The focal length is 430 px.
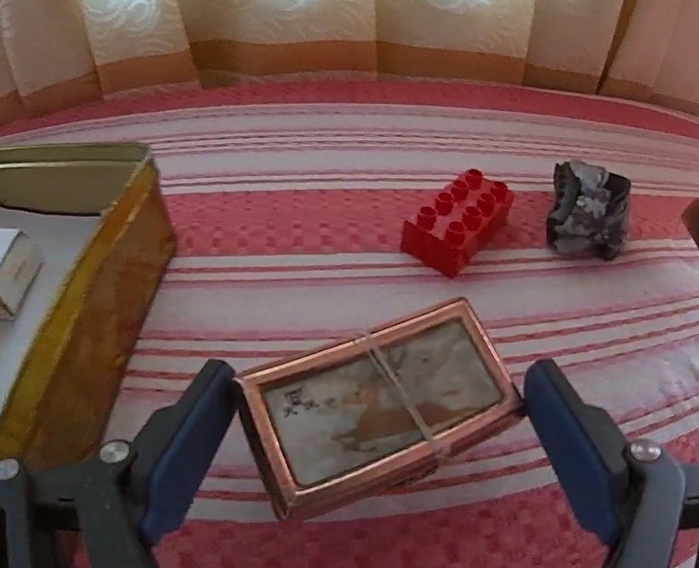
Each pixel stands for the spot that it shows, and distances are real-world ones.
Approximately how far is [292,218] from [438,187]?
8.9 cm

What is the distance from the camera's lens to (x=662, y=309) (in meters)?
0.181

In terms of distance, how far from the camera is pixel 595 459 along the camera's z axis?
68 millimetres

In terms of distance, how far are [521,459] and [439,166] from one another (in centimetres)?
18.7

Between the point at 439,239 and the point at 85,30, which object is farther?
the point at 85,30

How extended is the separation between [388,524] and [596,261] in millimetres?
175

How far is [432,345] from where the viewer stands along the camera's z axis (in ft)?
0.378

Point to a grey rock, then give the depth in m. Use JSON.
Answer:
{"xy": [588, 218], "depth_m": 0.188}

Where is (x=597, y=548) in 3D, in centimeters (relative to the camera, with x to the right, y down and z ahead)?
(8.3, 9.5, 10.7)

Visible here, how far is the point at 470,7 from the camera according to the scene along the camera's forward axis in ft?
0.988

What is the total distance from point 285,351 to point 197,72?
29.7 cm

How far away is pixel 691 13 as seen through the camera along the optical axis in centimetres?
28.5

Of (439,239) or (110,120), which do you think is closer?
(439,239)

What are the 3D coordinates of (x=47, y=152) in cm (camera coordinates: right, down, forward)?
(-16.4, -6.6, 17.5)

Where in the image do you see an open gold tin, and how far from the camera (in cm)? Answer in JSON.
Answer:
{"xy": [103, 277], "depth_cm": 13.4}

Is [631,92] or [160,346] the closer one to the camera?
[160,346]

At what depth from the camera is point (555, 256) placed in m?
0.206

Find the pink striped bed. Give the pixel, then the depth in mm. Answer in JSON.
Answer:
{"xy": [323, 221], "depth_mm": 218}

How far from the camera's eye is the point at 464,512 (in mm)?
122

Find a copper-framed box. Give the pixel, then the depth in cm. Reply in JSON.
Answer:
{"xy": [379, 402], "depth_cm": 10.6}

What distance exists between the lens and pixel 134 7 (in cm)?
25.2
